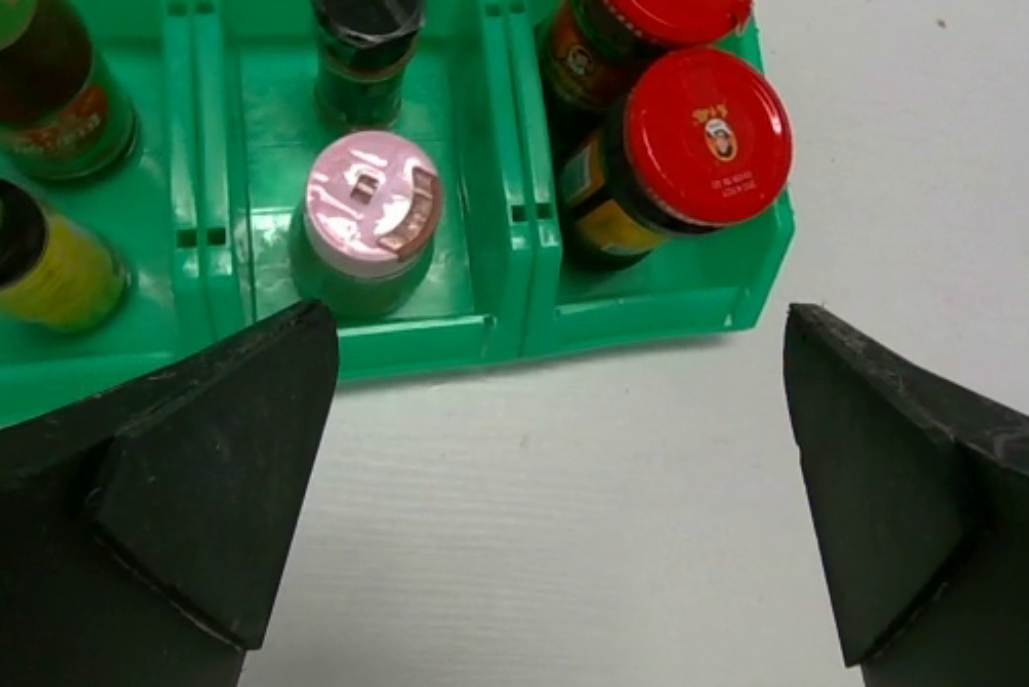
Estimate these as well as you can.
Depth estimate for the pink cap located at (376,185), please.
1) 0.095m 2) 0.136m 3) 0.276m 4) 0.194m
3) 0.276m
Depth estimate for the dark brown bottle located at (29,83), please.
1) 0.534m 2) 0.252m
2) 0.252m
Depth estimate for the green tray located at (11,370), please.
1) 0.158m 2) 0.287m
2) 0.287m
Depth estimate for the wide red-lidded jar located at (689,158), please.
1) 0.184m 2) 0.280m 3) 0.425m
2) 0.280m
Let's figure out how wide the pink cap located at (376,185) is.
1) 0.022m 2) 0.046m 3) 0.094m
2) 0.046m
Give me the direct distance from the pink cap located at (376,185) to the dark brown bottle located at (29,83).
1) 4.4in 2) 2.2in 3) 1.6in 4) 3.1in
1) 4.4in
